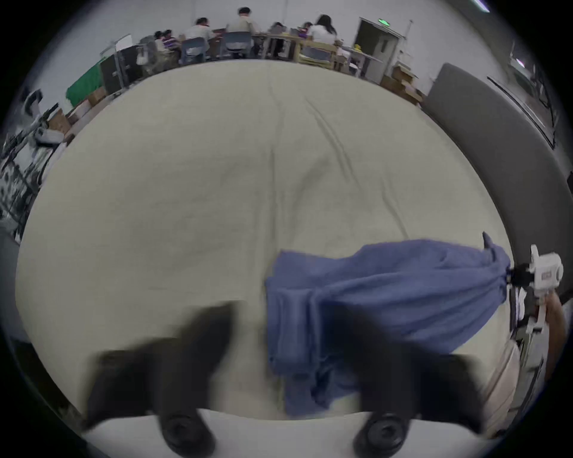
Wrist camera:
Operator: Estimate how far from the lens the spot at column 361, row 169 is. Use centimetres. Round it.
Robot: 23 centimetres.
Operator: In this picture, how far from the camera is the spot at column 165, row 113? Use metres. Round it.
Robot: 0.26 metres.
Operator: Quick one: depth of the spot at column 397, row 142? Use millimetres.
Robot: 317 millimetres.
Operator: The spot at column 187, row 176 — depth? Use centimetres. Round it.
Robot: 18 centimetres.
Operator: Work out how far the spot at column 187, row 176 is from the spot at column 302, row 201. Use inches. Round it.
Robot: 6 inches.
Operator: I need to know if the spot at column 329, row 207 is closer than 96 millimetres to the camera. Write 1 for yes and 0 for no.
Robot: 0
